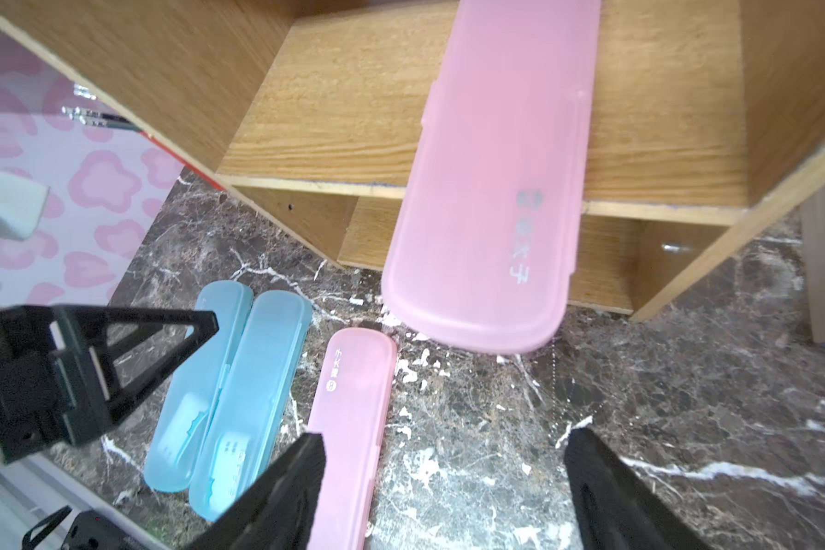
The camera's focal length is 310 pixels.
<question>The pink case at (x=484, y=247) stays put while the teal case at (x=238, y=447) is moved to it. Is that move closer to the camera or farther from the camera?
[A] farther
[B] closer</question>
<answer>B</answer>
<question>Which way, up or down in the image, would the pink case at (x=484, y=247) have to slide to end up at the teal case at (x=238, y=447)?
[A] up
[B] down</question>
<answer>B</answer>
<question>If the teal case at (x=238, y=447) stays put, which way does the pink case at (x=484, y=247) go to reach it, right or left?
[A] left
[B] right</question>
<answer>A</answer>
